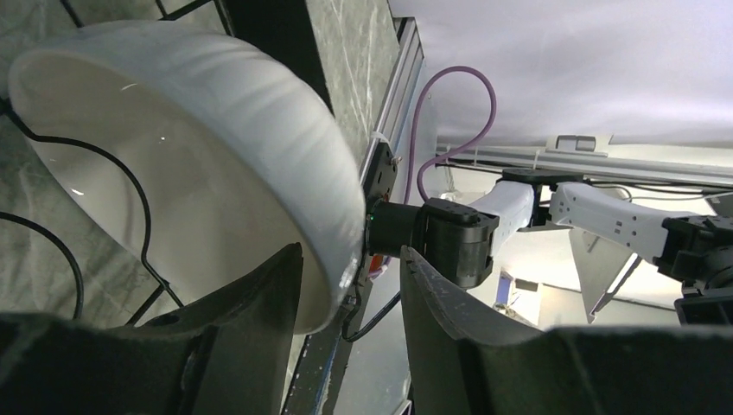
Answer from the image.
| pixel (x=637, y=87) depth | 21.1 inches. |
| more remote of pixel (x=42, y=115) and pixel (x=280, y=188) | Pixel (x=42, y=115). |
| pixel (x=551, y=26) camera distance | 18.3 inches. |
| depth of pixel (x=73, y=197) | 5.7 inches. |
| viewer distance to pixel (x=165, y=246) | 6.7 inches. |
